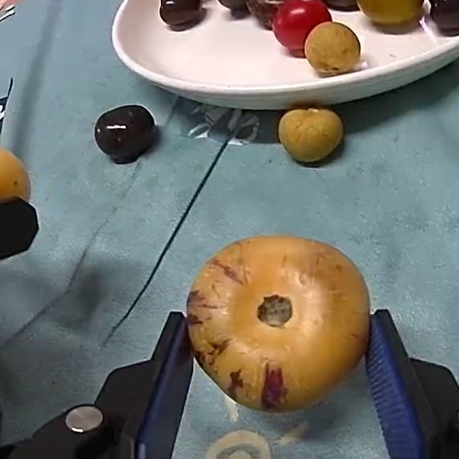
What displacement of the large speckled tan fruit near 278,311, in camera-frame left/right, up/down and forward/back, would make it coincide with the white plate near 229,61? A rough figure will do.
0.03 meters to the left / 0.11 meters up / 0.17 meters forward.
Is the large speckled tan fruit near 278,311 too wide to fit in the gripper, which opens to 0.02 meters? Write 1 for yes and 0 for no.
1
